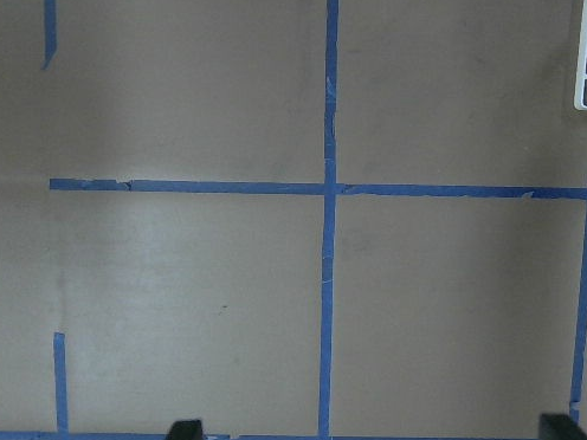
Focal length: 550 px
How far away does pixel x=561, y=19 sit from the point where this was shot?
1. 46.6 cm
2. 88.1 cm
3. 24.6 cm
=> 1
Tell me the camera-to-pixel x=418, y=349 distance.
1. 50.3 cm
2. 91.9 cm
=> 1
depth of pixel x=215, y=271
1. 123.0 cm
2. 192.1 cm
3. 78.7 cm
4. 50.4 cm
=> 4
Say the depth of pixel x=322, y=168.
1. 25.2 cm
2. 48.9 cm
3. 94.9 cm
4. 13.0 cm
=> 2
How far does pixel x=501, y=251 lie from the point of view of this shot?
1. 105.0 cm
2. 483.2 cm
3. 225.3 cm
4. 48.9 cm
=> 4
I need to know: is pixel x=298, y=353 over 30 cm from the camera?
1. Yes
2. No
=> 1
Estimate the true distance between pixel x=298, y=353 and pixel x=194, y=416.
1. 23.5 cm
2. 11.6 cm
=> 2
